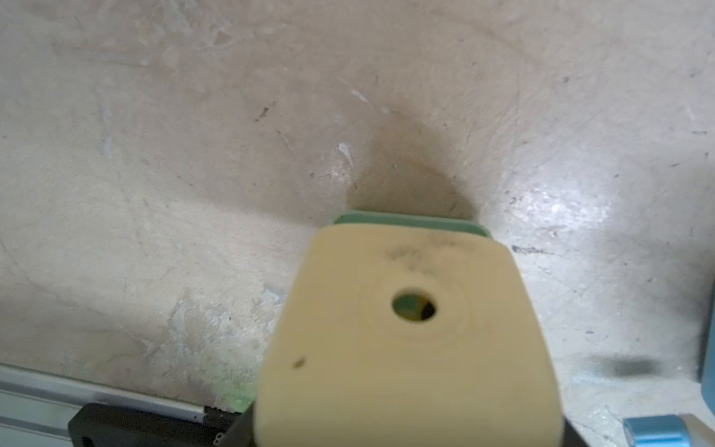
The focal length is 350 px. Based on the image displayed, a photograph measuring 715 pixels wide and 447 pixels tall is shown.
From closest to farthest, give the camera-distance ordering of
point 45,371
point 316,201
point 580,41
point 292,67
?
point 580,41 → point 292,67 → point 316,201 → point 45,371

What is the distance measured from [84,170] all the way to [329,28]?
0.111 m

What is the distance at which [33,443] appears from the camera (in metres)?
0.250

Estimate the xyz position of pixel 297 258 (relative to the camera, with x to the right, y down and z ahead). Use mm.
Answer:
(-23, 13, 148)

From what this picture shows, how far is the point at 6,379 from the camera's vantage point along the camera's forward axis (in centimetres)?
22.5

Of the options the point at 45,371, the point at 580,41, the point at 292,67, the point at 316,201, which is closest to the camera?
the point at 580,41

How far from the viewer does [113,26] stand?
4.71 inches

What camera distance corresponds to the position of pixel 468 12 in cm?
9.4

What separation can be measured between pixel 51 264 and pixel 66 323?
0.108 ft

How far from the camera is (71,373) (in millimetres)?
214

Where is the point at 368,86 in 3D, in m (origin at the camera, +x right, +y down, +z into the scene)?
(0.004, -0.041, 0.110)

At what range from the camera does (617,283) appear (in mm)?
124

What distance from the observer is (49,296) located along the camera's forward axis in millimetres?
188

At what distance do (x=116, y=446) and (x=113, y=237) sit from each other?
0.119 metres

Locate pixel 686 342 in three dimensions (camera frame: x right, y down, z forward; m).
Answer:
(0.132, 0.045, 0.129)

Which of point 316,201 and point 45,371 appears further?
point 45,371

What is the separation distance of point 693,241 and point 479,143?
3.27 inches

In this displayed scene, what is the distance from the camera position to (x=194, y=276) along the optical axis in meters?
0.164

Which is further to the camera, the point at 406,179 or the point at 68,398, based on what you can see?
the point at 68,398

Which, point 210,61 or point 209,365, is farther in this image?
point 209,365

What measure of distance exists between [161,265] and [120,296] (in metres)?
0.031

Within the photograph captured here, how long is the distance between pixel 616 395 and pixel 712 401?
0.033 m

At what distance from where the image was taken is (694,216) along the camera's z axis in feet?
0.348
